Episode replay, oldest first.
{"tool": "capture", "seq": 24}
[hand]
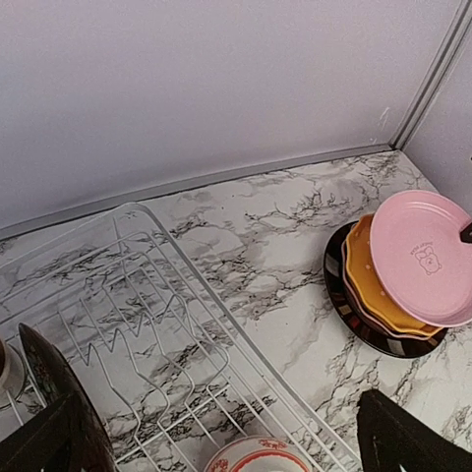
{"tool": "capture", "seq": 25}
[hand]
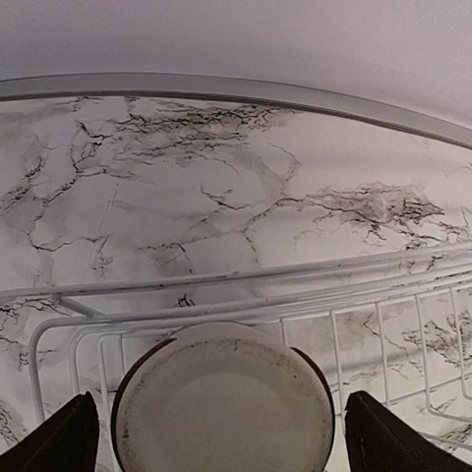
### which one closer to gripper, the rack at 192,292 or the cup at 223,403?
The cup.

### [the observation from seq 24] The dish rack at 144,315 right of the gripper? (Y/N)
N.

